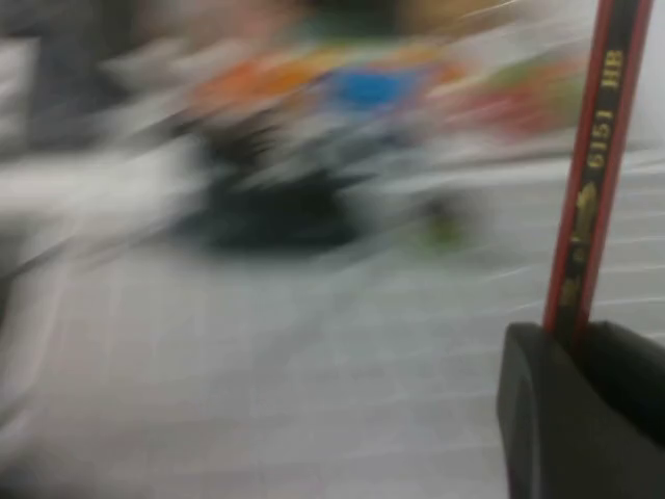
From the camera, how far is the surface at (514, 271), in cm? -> Somewhere near 54.8 centimetres.
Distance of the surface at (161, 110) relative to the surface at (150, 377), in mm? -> Just about 340 millimetres.
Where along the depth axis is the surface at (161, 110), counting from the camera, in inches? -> Depth: 27.2 inches.
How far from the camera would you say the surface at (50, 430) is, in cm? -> About 43.1 centimetres.
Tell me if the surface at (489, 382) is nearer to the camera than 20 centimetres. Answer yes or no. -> no
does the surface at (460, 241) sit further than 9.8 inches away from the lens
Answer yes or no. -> yes
